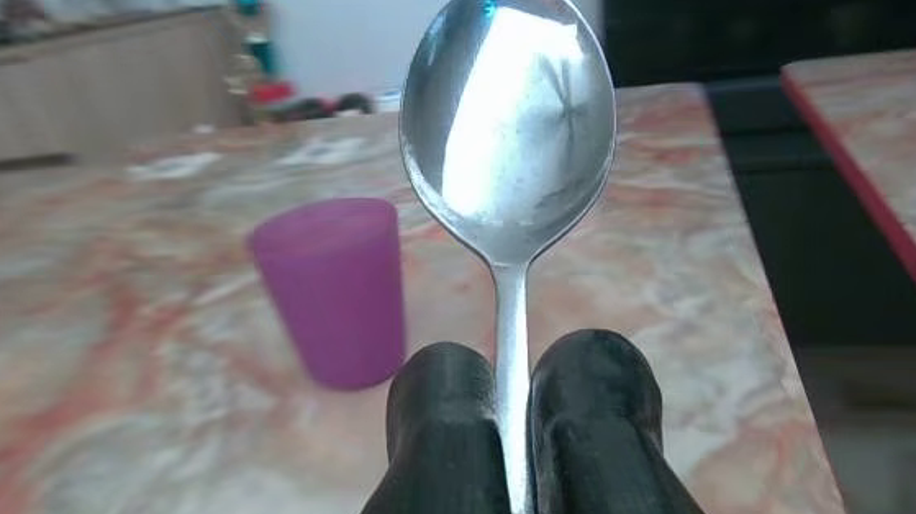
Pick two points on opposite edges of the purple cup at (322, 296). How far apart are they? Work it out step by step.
True size ≈ 5.3 cm
Edges: (274, 301), (401, 289)
Size in the image = √((401 − 274)² + (301 − 289)²) = 128 px
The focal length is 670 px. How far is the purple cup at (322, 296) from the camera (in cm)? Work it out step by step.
Distance from the camera = focal length × true size ÷ size in the image = 670 × 5.3 ÷ 128 = 27.7 cm
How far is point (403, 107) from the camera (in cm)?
12.3
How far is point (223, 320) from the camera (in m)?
0.379
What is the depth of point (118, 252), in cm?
51.5
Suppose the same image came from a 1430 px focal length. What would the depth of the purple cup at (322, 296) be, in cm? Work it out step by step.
Distance from the camera = focal length × true size ÷ size in the image = 1430 × 5.3 ÷ 128 = 59.2 cm
